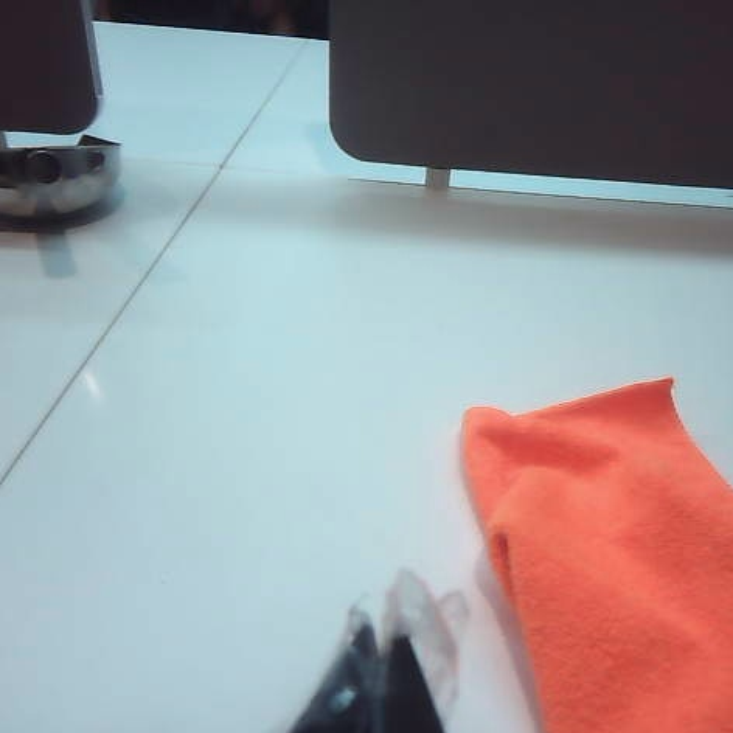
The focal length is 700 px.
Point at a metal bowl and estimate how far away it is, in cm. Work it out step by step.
Location: (19, 182)
Endpoints: (28, 148), (31, 216)
Span in the image = sqrt((31 - 28)^2 + (216 - 148)^2) = 68 px
Real span: about 4.7 cm
Distance from the camera = focal length * real span / span in the image = 700 * 4.7 / 68 = 48.4 cm
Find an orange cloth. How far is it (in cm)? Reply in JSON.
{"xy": [680, 625], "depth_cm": 24.6}
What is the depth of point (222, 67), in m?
1.036
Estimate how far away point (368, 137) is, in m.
0.643
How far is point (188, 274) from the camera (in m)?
0.483
